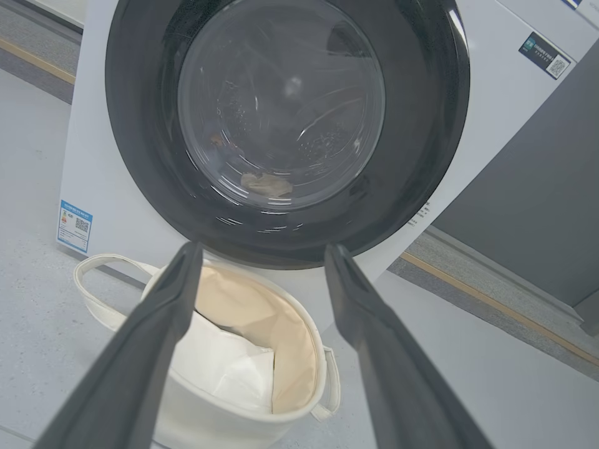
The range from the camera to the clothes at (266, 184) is 0.575 metres.
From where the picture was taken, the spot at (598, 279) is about 1.769 metres away.
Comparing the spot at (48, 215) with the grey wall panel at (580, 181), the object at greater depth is the grey wall panel at (580, 181).
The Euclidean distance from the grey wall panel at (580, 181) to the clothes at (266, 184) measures 1.673 metres.
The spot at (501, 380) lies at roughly 1.201 metres from the camera.
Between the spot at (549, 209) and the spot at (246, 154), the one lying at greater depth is the spot at (549, 209).
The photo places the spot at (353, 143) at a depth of 0.504 metres.
